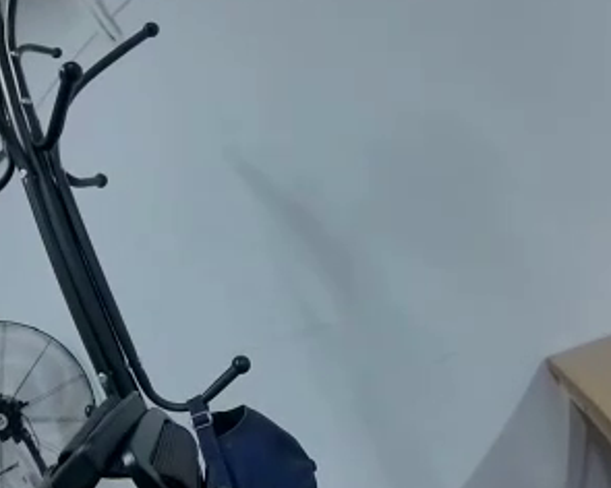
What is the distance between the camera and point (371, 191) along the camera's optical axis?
814 mm

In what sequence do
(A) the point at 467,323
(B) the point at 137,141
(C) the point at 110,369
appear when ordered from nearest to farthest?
(C) the point at 110,369 → (A) the point at 467,323 → (B) the point at 137,141

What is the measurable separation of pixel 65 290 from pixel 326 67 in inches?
32.50

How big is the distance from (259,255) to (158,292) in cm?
35.9

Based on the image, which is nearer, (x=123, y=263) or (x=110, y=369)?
(x=110, y=369)

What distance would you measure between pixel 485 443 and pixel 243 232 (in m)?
0.867

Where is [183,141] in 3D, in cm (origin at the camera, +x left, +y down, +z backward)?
(34.1, -31.9, -90.9)

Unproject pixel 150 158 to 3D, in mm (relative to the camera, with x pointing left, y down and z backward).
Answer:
(463, -293, -931)

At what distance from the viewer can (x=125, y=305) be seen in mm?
939

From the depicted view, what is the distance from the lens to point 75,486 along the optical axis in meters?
0.054

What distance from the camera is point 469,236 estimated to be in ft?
2.536

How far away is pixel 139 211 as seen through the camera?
0.934 m

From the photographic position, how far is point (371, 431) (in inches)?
30.78

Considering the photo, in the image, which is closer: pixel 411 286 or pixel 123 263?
pixel 411 286

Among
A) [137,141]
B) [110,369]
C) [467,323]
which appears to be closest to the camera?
[110,369]

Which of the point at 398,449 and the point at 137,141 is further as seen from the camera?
the point at 137,141

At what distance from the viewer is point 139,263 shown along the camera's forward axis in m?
0.927

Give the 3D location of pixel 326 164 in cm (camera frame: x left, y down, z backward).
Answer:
(-5.4, -19.8, -83.5)

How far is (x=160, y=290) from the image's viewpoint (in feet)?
2.982

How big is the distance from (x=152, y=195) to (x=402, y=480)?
1.138 m

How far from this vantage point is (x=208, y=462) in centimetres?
25.9

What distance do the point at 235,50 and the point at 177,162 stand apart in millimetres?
367

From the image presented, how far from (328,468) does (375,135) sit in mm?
906
